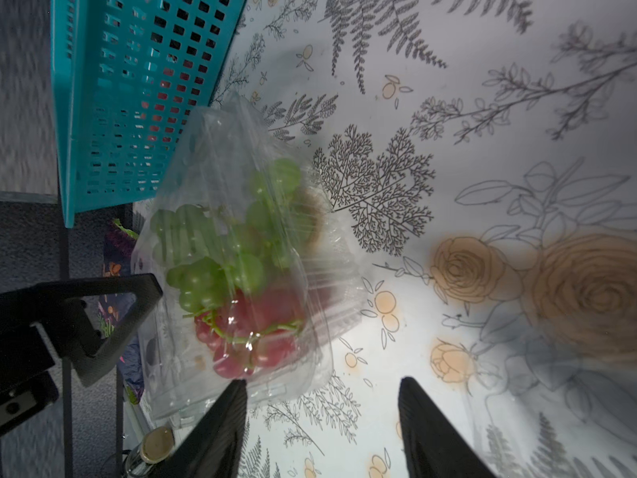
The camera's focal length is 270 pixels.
- More than 200 mm between the camera and point column 471, row 147?
1) Yes
2) No
- 2
- Quick one: point column 383, row 120 or point column 559, row 184, which is farther out from the camera?
1) point column 383, row 120
2) point column 559, row 184
- 1
- At what distance from the camera does point column 509, row 273 appear?
1) 105 mm
2) 62 mm
- 1
- Determine the distance from point column 559, row 184 to point column 383, row 120.
1) 170 mm
2) 80 mm
3) 116 mm
- 2
- whats closer to the camera point column 409, row 418 or point column 350, row 343
1) point column 409, row 418
2) point column 350, row 343
- 1
